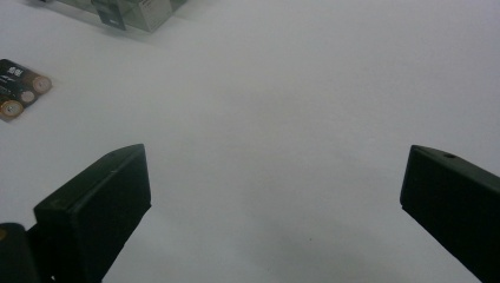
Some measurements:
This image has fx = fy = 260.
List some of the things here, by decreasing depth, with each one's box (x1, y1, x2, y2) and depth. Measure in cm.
- black battery pack: [400, 145, 500, 283]; 8.7 cm
- black battery pack: [29, 145, 151, 283]; 6.7 cm

